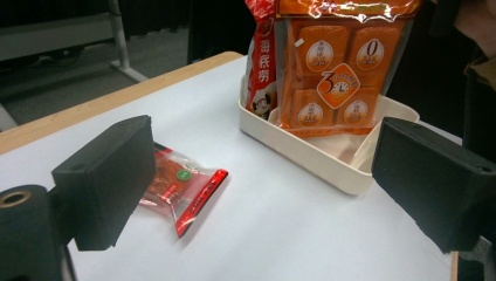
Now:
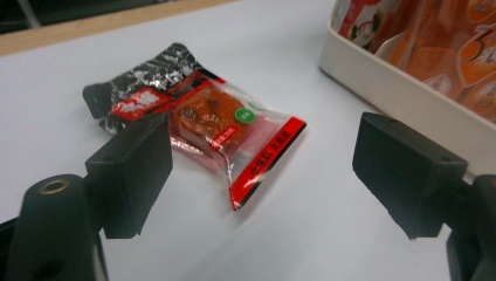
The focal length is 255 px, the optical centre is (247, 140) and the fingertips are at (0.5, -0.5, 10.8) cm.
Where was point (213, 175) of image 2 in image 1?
[165, 217]
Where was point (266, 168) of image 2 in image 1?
[199, 208]
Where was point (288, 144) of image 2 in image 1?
[214, 189]
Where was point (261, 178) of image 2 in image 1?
[195, 215]
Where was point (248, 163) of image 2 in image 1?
[188, 206]
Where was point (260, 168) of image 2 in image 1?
[195, 208]
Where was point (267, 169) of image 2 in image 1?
[199, 208]
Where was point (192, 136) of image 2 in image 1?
[148, 194]
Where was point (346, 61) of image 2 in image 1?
[254, 125]
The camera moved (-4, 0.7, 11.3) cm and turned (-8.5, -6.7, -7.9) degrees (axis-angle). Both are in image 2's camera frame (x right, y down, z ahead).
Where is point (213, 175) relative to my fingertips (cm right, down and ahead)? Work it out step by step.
Match in image 1: (165, 217)
Lens distortion: small
With the camera's turn undone = (165, 217) rotated by (8.5, 6.7, 7.9) degrees = (192, 166)
Parallax in x = 192 - 213 = -21 px
Pixels from centre = 192 - 247 = -55 px
Depth = (focal length * move right - pixels from centre * move ahead) / parallax = (255 * (-4) - (-55) * 11.3) / (-21) = (-1020 - (-621.5)) / (-21) = -398.5 / (-21) = 19.0 cm
Right of the camera = (x - centre x) * depth / focal length = (213 - 247) * 19.0 / 255 = -2.5 cm
Down from the camera = (y - centre y) * depth / focal length = (175 - 140) * 19.0 / 255 = 2.6 cm
Offset = (right, down, depth) - fingertips = (-2.5, 2.6, 19.0) - (0.5, -0.5, 10.8) = (-3.0, 3.1, 8.2) cm
Is that point where the fingertips would close? no
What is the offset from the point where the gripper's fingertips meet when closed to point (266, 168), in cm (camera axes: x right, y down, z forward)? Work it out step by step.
Match in image 1: (199, 208)
Lens distortion: small
With the camera's turn undone = (199, 208) rotated by (8.5, 6.7, 7.9) degrees = (224, 163)
Parallax in x = 224 - 266 = -42 px
Pixels from centre = 224 - 247 = -23 px
Depth = (focal length * move right - pixels from centre * move ahead) / parallax = (255 * (-4) - (-23) * 11.3) / (-42) = (-1020 - (-259.9)) / (-42) = -760.1 / (-42) = 18.1 cm
Right of the camera = (x - centre x) * depth / focal length = (266 - 247) * 18.1 / 255 = 1.3 cm
Down from the camera = (y - centre y) * depth / focal length = (168 - 140) * 18.1 / 255 = 2.0 cm
Offset = (right, down, depth) - fingertips = (1.3, 2.0, 18.1) - (0.5, -0.5, 10.8) = (0.8, 2.5, 7.3) cm
Is that point where the fingertips would close? no
